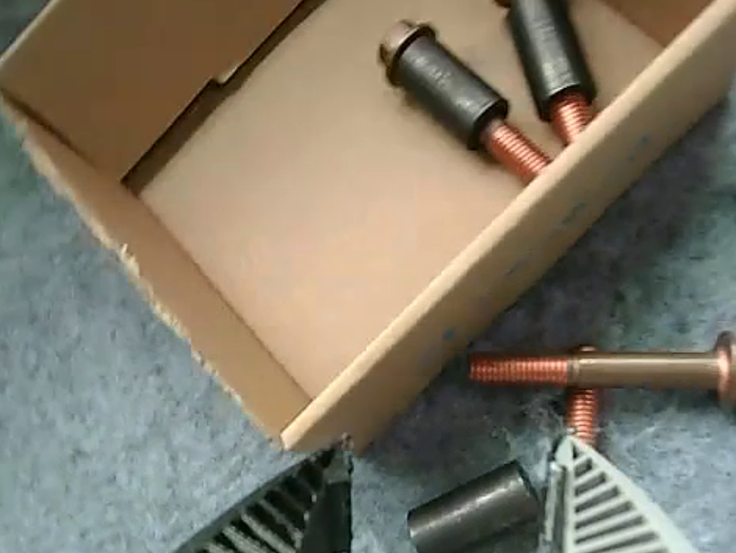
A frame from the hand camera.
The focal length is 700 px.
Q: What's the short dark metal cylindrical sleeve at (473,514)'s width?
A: 0.015m
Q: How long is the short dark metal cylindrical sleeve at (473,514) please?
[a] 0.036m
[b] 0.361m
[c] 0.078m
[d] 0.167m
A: [a]
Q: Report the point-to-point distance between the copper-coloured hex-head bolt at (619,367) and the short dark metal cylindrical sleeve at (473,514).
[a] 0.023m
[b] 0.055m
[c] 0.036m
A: [b]
